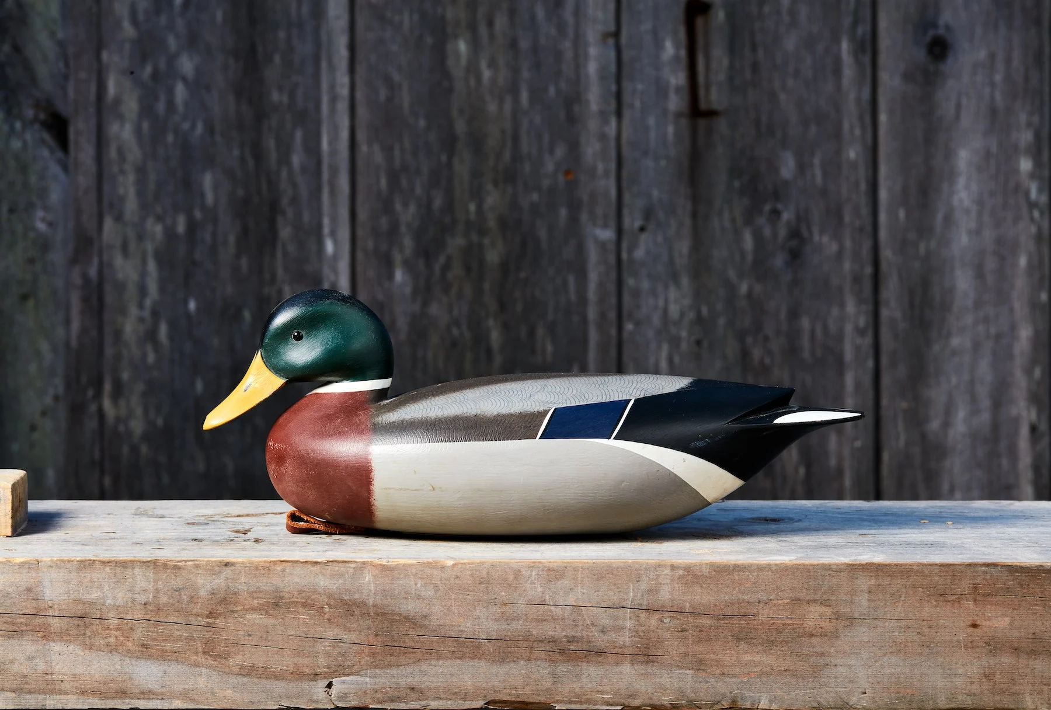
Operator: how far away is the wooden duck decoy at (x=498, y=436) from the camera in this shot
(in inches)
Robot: 37.5 in.
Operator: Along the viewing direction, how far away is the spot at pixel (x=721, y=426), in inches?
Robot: 37.6 in.
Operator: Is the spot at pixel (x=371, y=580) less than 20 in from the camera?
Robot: No.
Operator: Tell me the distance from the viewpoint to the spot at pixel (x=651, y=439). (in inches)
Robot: 37.4 in.
